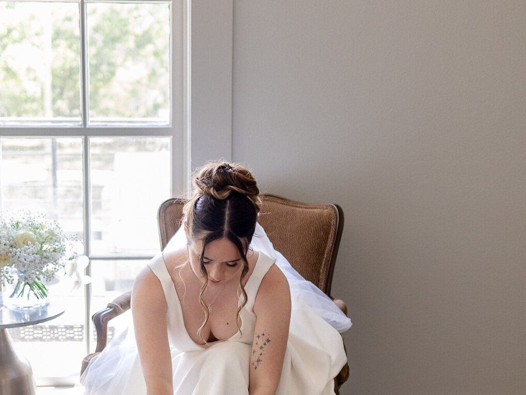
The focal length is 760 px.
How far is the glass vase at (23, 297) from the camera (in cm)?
255.9
